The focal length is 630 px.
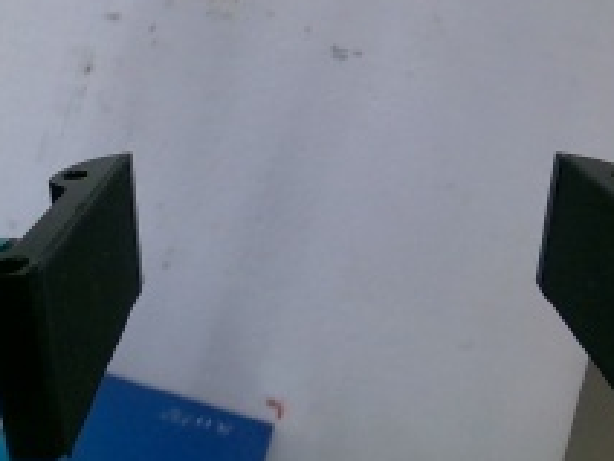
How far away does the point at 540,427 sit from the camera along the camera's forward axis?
328mm

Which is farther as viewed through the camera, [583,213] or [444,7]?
[444,7]

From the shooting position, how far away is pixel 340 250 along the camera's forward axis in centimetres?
33.1

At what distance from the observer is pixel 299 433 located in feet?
1.087

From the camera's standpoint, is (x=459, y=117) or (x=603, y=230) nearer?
(x=603, y=230)

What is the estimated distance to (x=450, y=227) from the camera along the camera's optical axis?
0.329 m

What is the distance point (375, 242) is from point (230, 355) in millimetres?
96

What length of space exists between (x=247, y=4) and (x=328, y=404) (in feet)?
0.708

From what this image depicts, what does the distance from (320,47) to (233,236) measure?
111 millimetres

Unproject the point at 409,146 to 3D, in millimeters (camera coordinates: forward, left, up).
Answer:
(330, -54, 44)

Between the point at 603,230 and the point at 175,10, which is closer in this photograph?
the point at 603,230

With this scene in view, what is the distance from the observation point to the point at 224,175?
13.12 inches

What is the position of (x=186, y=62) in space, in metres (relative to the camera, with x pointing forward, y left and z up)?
(0.334, 0.065, 0.091)

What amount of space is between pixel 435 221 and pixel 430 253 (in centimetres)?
1.7

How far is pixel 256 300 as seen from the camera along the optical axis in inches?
13.09

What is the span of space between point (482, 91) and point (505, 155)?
1.40 inches

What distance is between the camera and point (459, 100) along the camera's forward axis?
32.9 cm

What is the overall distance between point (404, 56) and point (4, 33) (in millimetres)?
221

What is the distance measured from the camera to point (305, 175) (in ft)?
1.088

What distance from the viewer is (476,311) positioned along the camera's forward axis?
32.9 cm

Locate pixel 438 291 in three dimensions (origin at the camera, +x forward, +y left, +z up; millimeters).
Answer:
(329, -68, -31)
